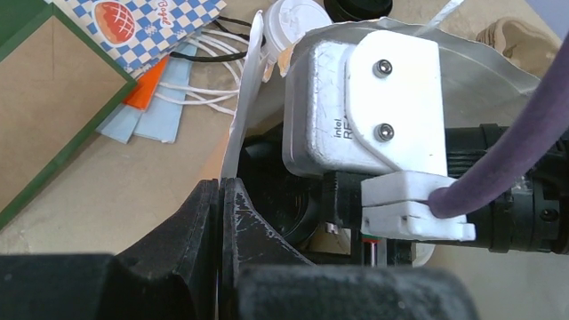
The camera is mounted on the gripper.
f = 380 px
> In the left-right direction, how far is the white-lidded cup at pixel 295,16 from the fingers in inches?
Around 3 inches right.
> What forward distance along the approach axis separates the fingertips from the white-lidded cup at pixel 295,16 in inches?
I'd say 12 inches.
